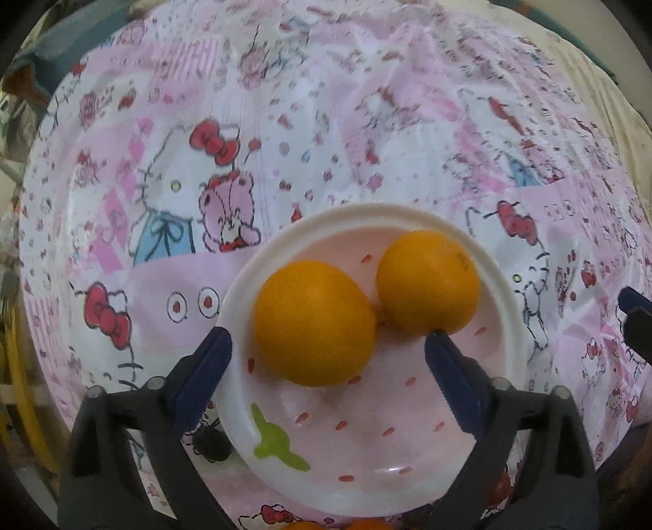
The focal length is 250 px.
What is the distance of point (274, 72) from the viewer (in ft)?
0.67

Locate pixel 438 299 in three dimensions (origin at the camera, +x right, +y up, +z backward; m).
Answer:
(0.055, -0.019, -0.115)

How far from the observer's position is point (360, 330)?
0.362ft

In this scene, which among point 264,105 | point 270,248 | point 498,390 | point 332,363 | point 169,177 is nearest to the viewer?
point 498,390

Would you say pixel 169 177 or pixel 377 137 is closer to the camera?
pixel 169 177

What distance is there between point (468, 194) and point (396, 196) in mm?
64

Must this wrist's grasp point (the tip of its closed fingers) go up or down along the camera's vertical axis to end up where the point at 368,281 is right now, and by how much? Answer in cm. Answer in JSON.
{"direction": "up", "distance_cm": 2.2}

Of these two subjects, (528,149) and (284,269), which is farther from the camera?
(528,149)

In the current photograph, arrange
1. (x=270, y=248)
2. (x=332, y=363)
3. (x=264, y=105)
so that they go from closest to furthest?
1. (x=332, y=363)
2. (x=270, y=248)
3. (x=264, y=105)

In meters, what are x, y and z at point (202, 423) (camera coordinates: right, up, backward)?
(-0.079, -0.103, -0.121)

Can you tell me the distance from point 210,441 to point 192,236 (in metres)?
0.13

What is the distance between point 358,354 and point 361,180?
126mm

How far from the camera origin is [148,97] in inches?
7.06

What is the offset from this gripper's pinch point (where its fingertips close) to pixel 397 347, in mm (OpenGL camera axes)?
(45, -20, -20)

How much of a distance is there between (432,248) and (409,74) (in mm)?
237

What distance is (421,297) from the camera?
116 millimetres

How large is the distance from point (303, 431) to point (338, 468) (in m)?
0.03

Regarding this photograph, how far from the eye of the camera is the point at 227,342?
0.351ft

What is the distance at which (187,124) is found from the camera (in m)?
0.18

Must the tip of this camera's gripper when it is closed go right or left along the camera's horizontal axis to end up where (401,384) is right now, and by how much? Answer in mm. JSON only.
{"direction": "right", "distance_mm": 48}

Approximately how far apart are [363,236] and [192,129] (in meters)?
0.17

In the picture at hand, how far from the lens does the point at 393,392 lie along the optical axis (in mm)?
141

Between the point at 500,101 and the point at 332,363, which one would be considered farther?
the point at 500,101

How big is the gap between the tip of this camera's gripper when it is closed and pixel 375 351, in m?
0.04

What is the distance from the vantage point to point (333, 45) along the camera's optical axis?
23.1cm

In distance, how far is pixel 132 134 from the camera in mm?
169

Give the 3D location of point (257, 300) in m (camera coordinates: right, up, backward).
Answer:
(-0.034, -0.019, -0.118)
